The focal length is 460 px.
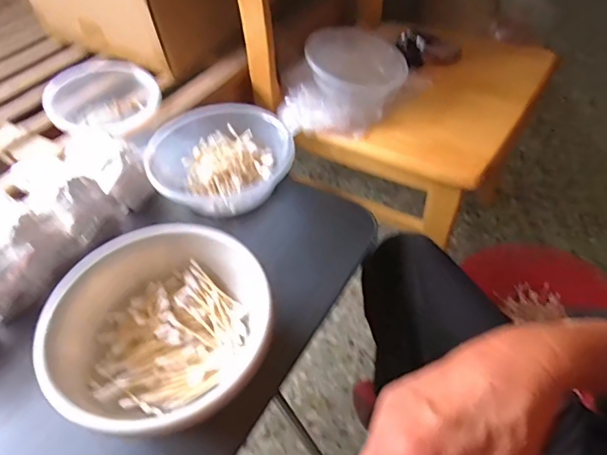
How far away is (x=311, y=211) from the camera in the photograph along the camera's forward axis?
0.557 meters

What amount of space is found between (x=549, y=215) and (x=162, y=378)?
1.049 metres

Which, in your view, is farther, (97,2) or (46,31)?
(46,31)

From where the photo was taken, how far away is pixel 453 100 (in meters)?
0.786

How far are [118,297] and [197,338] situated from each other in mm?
87

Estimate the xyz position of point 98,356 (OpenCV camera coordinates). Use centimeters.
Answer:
(-18.6, 11.7, 41.5)

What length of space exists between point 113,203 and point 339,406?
1.882 ft

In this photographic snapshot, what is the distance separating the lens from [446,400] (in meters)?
0.228

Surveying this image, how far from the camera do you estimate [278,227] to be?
21.42 inches

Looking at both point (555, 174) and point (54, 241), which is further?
point (555, 174)

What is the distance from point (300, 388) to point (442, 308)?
507mm

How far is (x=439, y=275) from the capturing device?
51.5cm

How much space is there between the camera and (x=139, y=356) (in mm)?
416

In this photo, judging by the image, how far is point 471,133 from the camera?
0.727 m

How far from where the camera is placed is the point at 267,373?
0.444 m

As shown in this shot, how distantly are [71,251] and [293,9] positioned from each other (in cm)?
89.6

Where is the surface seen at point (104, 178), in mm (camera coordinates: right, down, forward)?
(-219, -54, 505)

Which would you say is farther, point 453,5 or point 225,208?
point 453,5

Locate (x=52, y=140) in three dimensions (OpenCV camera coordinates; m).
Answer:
(-0.398, -0.138, 0.724)

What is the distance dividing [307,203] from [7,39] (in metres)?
0.847

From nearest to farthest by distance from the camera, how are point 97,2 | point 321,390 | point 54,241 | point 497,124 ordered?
1. point 54,241
2. point 497,124
3. point 97,2
4. point 321,390

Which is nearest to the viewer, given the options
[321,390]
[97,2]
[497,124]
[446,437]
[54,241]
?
[446,437]

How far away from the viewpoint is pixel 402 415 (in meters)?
0.235
